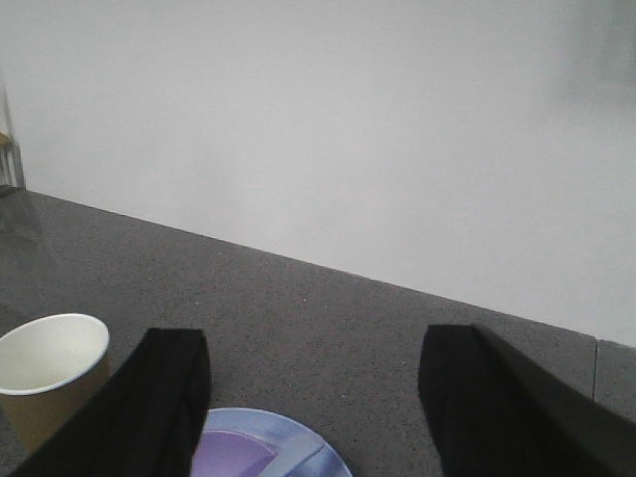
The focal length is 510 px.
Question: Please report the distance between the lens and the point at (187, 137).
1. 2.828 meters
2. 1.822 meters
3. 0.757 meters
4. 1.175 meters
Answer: 3

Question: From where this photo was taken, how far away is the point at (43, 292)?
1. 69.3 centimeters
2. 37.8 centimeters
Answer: 1

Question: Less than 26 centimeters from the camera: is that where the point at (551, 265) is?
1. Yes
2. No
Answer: 2

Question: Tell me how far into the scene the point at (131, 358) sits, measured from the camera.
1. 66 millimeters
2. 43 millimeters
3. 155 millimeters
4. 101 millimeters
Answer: 4

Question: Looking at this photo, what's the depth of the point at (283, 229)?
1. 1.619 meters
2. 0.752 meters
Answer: 2

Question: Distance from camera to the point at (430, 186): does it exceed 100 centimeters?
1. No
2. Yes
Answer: 1

